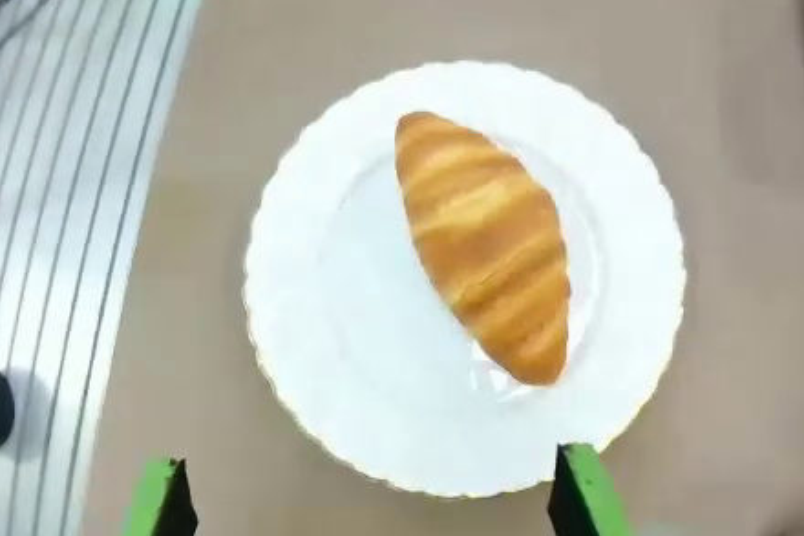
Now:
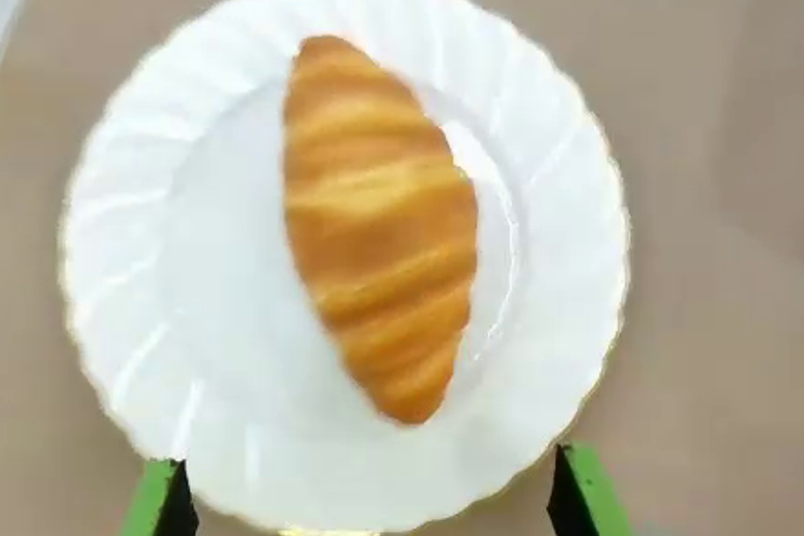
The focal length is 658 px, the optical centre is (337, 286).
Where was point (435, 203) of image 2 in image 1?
[526, 205]
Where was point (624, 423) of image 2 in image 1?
[710, 354]
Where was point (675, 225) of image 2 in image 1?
[707, 192]
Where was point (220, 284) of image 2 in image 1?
[374, 312]
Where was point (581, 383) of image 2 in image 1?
[667, 324]
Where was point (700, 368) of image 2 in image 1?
[759, 297]
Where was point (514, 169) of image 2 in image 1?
[575, 178]
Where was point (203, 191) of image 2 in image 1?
[348, 245]
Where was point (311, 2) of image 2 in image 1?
[398, 91]
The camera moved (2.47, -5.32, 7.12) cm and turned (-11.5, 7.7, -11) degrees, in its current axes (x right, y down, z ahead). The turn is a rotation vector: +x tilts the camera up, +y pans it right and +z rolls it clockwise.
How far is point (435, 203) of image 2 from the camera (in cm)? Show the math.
In image 1: (526, 205)
Lens distortion: small
With the camera's turn undone = (526, 205) rotated by (11.5, -7.7, 11) degrees = (464, 101)
Disparity in y = 101 - 203 = -102 px
Pixels from centre = 101 - 286 = -185 px
Depth = (focal length * move down - pixels from centre * move ahead) / disparity = (658 * (-5.32) - (-185) * 7.12) / (-102) = (-3500.56 - (-1317.2)) / (-102) = -2183.36 / (-102) = 21.4 cm
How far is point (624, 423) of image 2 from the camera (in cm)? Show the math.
In image 1: (710, 354)
Lens distortion: too large to triangulate
Depth by eye: about 25.6 cm
